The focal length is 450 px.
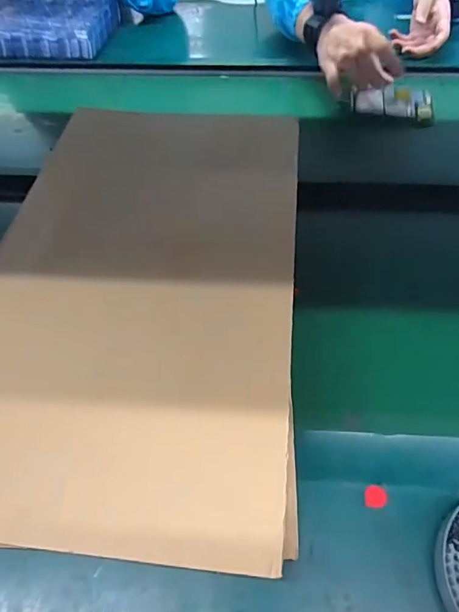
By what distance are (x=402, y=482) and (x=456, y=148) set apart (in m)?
0.620

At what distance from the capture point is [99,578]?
326 millimetres

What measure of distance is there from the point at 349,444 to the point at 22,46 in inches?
32.37

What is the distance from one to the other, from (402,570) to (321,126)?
2.122 feet

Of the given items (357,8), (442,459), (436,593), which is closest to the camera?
(436,593)

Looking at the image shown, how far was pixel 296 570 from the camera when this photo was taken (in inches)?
12.78

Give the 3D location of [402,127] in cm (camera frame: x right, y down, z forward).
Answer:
(28.4, -29.3, 74.3)

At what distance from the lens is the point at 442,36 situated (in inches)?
30.32

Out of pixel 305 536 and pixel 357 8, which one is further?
pixel 357 8

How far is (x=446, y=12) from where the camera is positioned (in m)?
0.761

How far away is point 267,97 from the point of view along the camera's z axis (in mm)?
800

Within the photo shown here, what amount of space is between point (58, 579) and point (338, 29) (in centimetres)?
75.9

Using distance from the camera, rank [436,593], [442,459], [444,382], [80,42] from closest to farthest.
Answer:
[436,593]
[442,459]
[444,382]
[80,42]

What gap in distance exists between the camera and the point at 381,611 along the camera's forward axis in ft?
1.013

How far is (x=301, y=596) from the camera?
31.6 centimetres

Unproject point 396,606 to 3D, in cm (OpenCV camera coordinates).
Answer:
(11.5, 20.6, 31.0)

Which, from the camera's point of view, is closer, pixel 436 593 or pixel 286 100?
pixel 436 593

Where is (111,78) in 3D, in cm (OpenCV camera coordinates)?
(-19.7, -37.9, 75.4)

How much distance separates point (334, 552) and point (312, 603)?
0.120 feet

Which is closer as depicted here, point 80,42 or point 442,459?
point 442,459

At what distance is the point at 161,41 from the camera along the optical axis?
38.72 inches

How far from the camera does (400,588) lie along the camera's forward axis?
1.038 ft

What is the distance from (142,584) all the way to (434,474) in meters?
0.235
